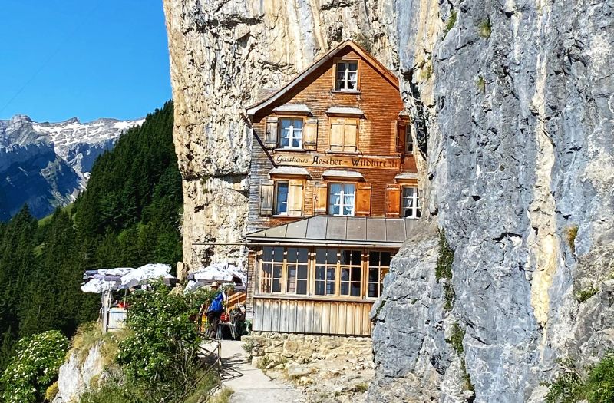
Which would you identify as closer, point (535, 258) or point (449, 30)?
point (535, 258)

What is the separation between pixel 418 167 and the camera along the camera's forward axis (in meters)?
22.1

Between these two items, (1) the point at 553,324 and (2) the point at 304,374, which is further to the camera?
(2) the point at 304,374

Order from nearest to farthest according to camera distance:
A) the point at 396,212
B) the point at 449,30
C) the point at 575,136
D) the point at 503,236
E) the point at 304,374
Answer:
the point at 575,136 → the point at 503,236 → the point at 449,30 → the point at 304,374 → the point at 396,212

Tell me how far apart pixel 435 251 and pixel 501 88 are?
523cm

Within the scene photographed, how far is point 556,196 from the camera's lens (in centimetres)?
1109

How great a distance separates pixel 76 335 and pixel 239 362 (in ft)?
26.2

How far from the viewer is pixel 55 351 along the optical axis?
27.5 metres

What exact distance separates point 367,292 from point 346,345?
1864 millimetres

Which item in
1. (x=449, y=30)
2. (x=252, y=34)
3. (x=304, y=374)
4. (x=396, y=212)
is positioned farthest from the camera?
(x=252, y=34)

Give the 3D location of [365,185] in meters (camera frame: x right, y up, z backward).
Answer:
(2.20, 0.60, -24.27)

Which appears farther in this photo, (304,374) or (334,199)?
(334,199)

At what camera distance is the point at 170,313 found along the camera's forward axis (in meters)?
18.6

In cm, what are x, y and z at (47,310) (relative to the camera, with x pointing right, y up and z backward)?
(-2231, -936, -5566)

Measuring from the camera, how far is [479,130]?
14.1m

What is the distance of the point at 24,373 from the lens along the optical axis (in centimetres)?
2641

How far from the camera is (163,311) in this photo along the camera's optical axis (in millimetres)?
18484

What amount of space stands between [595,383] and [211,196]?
35.7 meters

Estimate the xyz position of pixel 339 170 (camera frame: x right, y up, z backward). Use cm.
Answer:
(122, 115, -2430)

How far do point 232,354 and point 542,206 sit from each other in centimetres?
1313

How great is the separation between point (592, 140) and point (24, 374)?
24.1 m

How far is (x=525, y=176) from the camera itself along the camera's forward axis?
1222 cm

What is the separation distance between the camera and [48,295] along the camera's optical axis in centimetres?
5909
